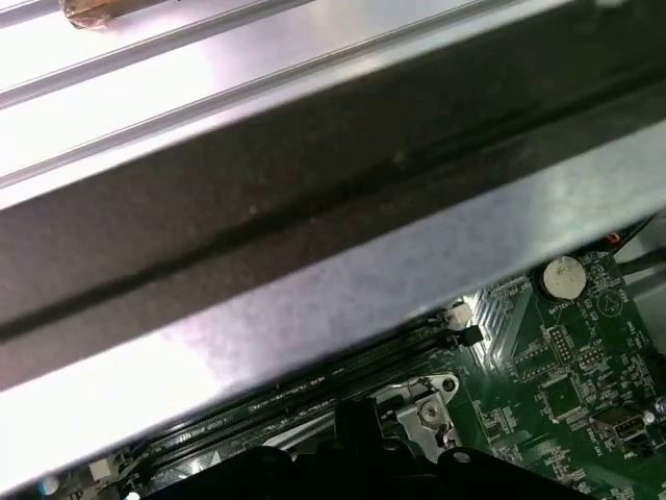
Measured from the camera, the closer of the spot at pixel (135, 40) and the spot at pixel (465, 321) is the spot at pixel (465, 321).
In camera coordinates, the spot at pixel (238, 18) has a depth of 21.2 cm.
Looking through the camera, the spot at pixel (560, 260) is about 18.2 cm away.
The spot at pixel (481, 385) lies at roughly 18.1 cm from the camera.
